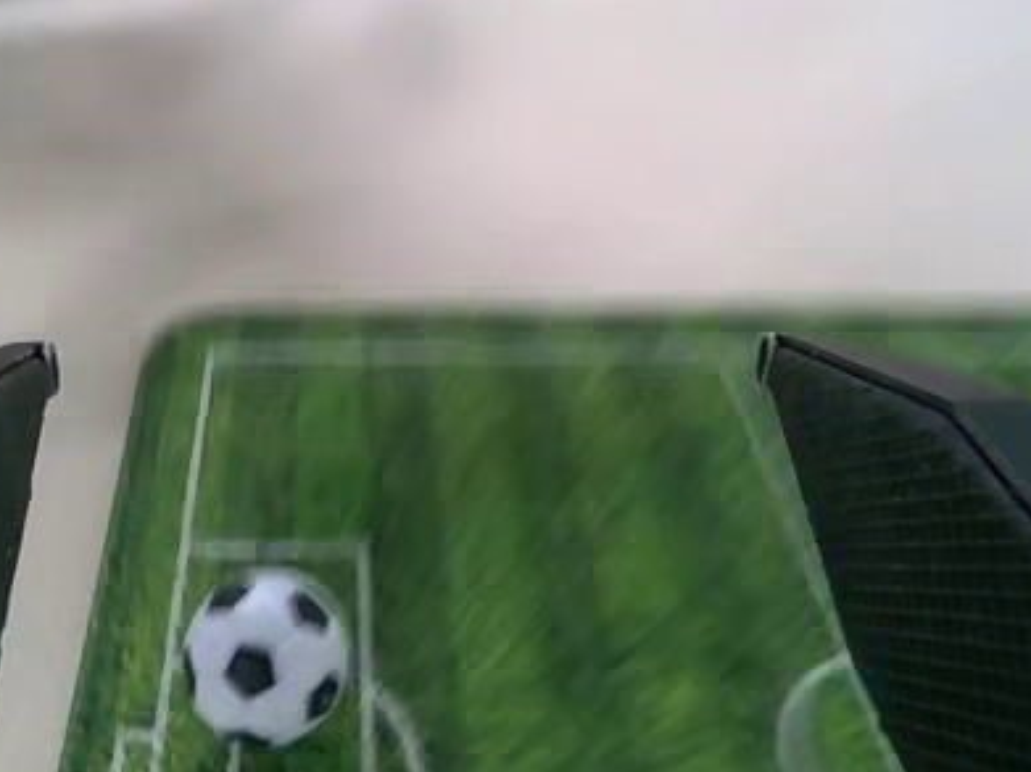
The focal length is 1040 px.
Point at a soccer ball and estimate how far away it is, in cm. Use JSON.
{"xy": [262, 646], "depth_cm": 16.0}
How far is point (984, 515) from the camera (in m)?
0.069
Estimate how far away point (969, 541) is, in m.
0.071
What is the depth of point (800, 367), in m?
0.099
